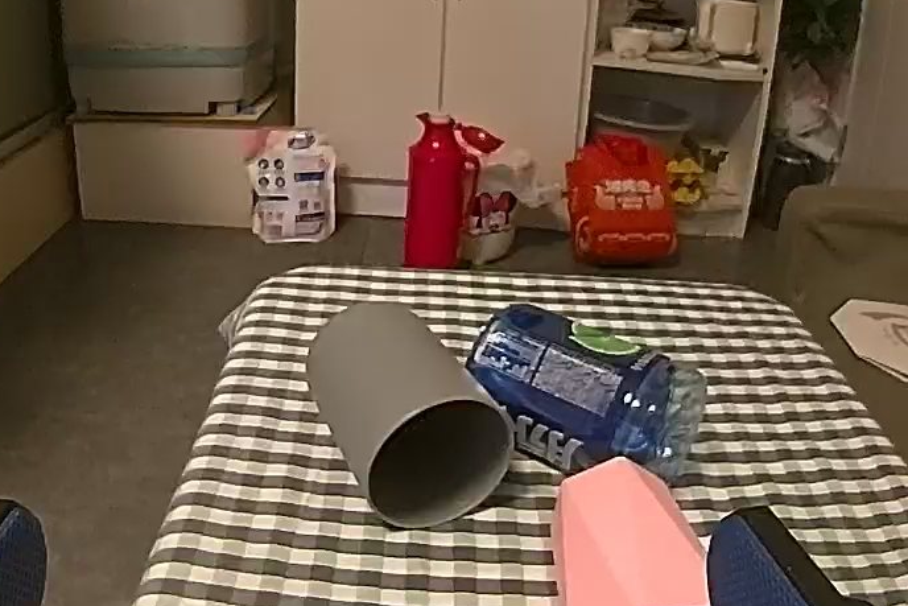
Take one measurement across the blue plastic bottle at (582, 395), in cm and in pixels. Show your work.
Actual size ≈ 7.4 cm
Edges: (557, 471), (605, 328)
Size in the image = √((605 − 557)² + (471 − 328)²) = 151 px
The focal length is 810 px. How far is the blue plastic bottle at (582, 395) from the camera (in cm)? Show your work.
Distance from the camera = focal length × actual size / size in the image = 810 × 7.4 / 151 = 39.7 cm
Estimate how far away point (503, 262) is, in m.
1.835
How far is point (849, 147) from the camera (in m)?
1.994
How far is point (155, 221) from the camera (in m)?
2.007
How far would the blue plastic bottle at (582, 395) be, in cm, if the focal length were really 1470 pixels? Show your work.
Distance from the camera = focal length × actual size / size in the image = 1470 × 7.4 / 151 = 72.0 cm
